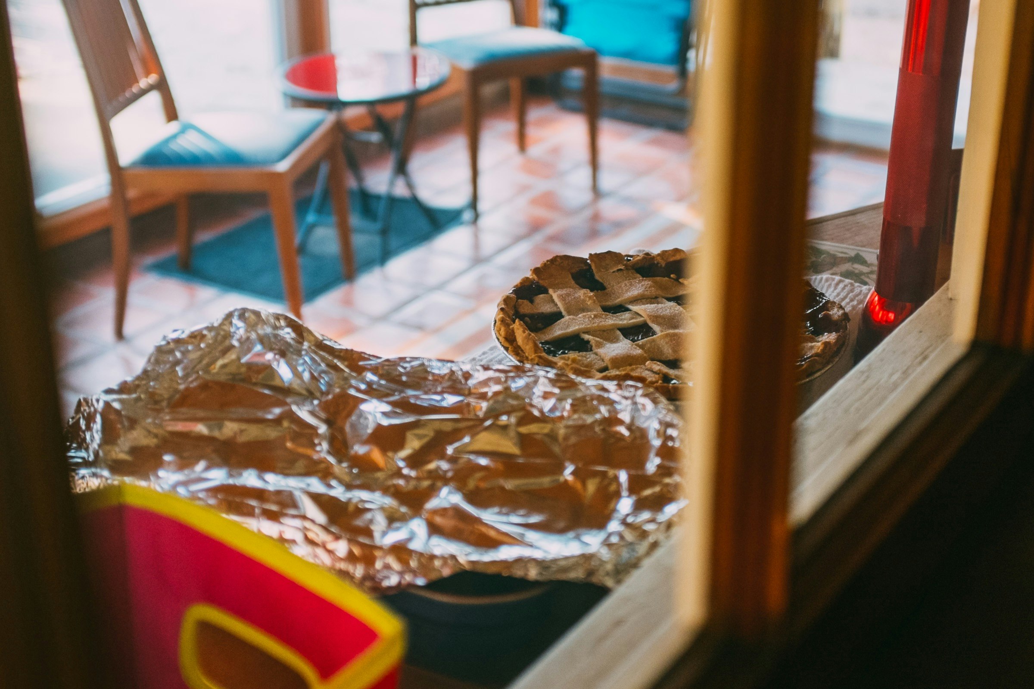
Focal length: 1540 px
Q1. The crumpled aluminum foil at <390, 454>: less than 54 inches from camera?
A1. yep

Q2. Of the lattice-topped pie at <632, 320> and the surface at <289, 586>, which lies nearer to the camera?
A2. the surface at <289, 586>

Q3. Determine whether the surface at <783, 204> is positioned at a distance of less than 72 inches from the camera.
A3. yep

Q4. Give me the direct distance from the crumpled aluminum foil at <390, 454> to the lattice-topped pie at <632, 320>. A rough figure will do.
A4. about 12 inches

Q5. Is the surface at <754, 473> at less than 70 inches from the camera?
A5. yep

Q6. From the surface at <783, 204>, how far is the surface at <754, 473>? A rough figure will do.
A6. about 6 inches

